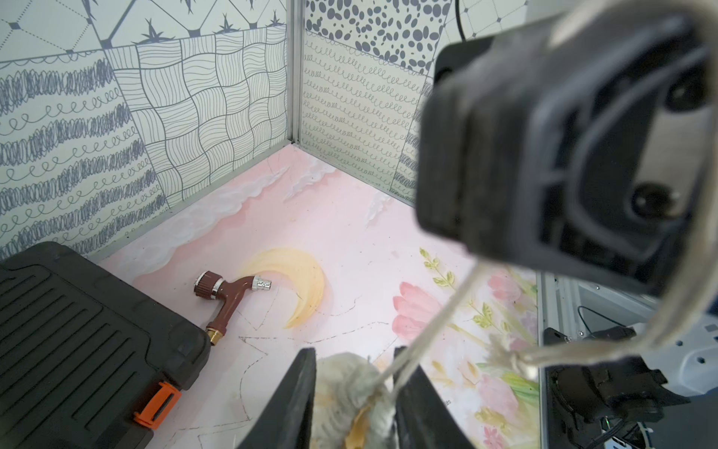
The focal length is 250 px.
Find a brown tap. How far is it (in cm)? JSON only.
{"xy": [213, 287], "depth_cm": 38.7}
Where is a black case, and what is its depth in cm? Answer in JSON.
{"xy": [93, 343], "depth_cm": 27.3}
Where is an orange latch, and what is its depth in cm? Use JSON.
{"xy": [163, 401], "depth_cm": 27.2}
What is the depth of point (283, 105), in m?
0.716
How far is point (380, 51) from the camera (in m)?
0.561
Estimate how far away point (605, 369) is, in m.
0.326
